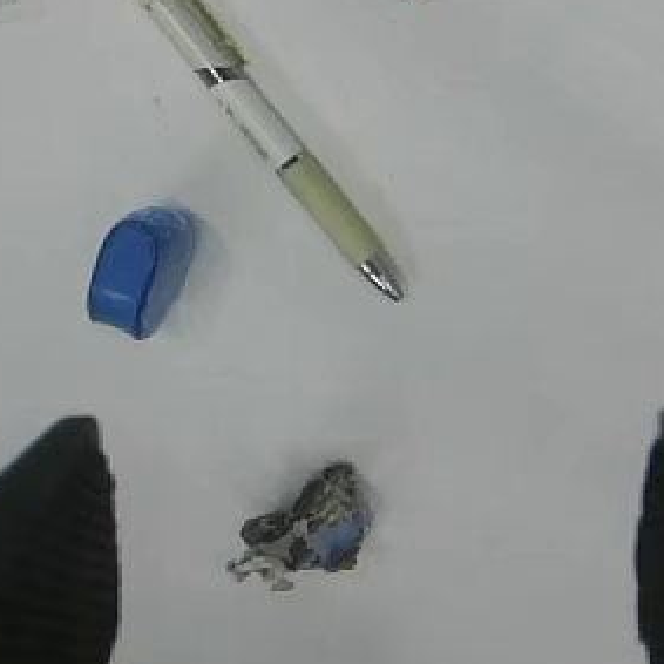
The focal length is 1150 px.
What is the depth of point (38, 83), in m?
0.378
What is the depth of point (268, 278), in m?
0.369
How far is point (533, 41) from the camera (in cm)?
35.5
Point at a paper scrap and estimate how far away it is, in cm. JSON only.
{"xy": [310, 531], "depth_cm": 34.4}
